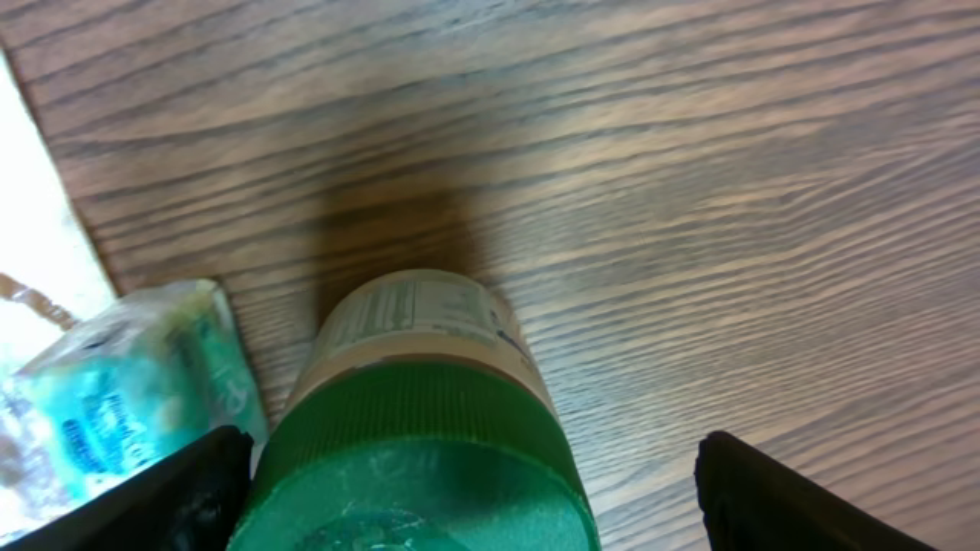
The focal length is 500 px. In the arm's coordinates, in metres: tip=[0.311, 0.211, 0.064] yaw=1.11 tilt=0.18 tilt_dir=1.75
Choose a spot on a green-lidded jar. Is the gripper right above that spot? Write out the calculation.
Green-lidded jar: pixel (417, 461)
Where the gripper would land: (484, 455)
Offset right in the picture ≈ -0.012 m
Offset up in the picture ≈ 0.012 m
Picture right, in the arm's axes = (cos(yaw), sin(yaw)) = (cos(1.11), sin(1.11)) = (0.445, 0.896)
Picture up, in the arm's axes = (-sin(yaw), cos(yaw)) = (-0.896, 0.445)
Move = offset right * picture right + offset up * picture up = -0.012 * (0.445, 0.896) + 0.012 * (-0.896, 0.445) = (-0.016, -0.005) m
Target = tip + move = (0.311, 0.211) + (-0.016, -0.005) = (0.295, 0.206) m
Length of the move = sqrt((-0.016)^2 + (-0.005)^2) = 0.017 m
Lined up (within 0.02 m)? 0.017 < 0.02, so yes
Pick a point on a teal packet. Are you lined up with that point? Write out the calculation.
Teal packet: pixel (141, 381)
Where the gripper would land: (484, 455)
Offset right in the picture ≈ -0.072 m
Offset up in the picture ≈ 0.007 m
Picture right, in the arm's axes = (cos(yaw), sin(yaw)) = (cos(1.11), sin(1.11)) = (0.445, 0.896)
Picture up, in the arm's axes = (-sin(yaw), cos(yaw)) = (-0.896, 0.445)
Move = offset right * picture right + offset up * picture up = -0.072 * (0.445, 0.896) + 0.007 * (-0.896, 0.445) = (-0.038, -0.061) m
Target = tip + move = (0.311, 0.211) + (-0.038, -0.061) = (0.273, 0.150) m
Length of the move = sqrt((-0.038)^2 + (-0.061)^2) = 0.072 m
Lined up (within 0.02 m)? 0.072 >= 0.02, so no
